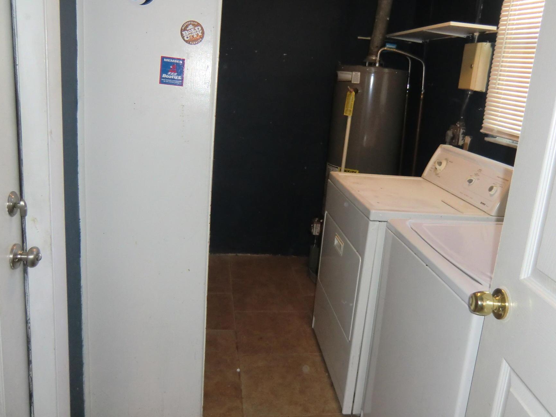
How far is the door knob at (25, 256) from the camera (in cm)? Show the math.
Edge pixels: (9, 256), (42, 256)
Real size: about 8.3 cm
Size in pixels = 42 - 9 = 33 px
Focal length: about 460 px
Depth = focal length * real size / size in pixels = 460 * 8.3 / 33 = 115.7 cm
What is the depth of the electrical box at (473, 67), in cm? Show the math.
Edge pixels: (480, 42), (473, 91)
Real size: about 27.6 cm
Size in pixels = sqrt((480 - 473)^2 + (91 - 42)^2) = 49 px
Depth = focal length * real size / size in pixels = 460 * 27.6 / 49 = 259.1 cm
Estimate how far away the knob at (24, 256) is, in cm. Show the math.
Edge pixels: (9, 256), (41, 256)
Real size: about 8.3 cm
Size in pixels = 41 - 9 = 32 px
Depth = focal length * real size / size in pixels = 460 * 8.3 / 32 = 119.3 cm
